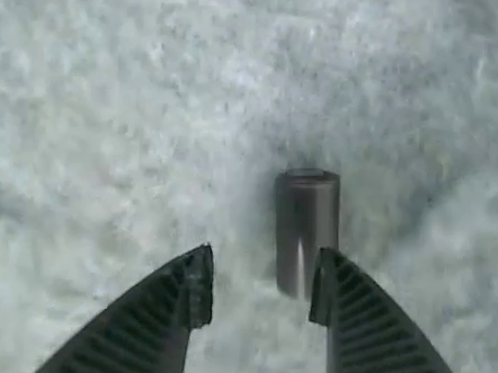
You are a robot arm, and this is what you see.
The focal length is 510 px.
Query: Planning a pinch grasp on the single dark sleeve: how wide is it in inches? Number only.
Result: 0.7
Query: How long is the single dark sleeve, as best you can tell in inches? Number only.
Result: 1.5
